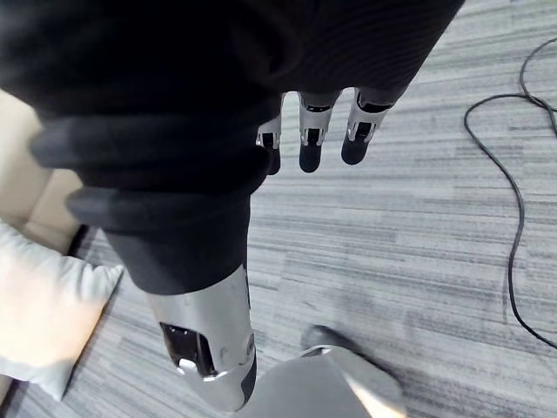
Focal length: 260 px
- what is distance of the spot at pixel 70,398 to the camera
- ~0.767 metres
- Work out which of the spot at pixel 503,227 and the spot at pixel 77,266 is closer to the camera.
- the spot at pixel 503,227
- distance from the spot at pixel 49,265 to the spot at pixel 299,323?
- ~0.806 metres
